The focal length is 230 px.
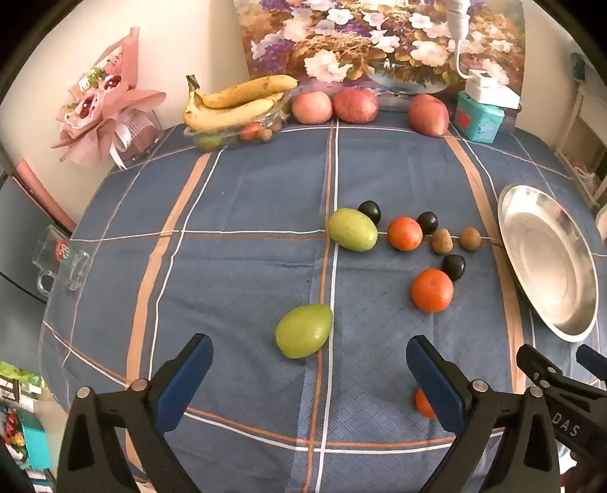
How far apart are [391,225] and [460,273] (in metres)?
0.085

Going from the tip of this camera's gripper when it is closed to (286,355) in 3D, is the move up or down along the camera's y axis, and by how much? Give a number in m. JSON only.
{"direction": "down", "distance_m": 0.036}

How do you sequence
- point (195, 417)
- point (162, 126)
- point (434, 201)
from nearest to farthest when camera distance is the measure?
point (195, 417), point (434, 201), point (162, 126)

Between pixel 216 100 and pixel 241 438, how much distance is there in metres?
0.473

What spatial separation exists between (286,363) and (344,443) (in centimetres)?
8.6

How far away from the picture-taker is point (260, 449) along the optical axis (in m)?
0.150

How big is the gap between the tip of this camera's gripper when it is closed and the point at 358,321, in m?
0.081

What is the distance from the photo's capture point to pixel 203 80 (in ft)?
1.223

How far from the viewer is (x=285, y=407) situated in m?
0.168

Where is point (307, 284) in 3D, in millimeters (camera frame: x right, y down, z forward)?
(0, 17, 219)

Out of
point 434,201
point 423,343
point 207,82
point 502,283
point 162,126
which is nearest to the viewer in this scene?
point 423,343

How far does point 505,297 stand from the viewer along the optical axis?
180 millimetres

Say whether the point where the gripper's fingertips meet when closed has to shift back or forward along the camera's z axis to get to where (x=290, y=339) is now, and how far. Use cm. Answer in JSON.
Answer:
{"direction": "forward", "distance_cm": 4.0}

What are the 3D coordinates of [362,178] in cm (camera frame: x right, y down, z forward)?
(7.0, -11.0, 27.4)

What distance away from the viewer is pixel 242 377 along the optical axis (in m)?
0.184

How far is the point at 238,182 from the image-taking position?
0.302 meters

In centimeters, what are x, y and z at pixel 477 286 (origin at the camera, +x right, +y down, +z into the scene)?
(17.5, 2.1, 19.3)

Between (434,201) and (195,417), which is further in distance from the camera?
(434,201)

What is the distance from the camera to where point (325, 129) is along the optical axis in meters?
0.338

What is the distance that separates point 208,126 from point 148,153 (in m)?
0.262

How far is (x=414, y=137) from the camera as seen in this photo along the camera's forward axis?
307mm

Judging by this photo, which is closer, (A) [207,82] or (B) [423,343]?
(B) [423,343]

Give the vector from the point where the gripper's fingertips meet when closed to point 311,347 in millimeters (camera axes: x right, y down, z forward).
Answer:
(4, 28, 41)

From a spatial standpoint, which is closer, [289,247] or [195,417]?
[195,417]

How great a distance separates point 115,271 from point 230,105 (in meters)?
0.332

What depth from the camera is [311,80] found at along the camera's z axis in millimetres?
334

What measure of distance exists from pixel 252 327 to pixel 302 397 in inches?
3.07
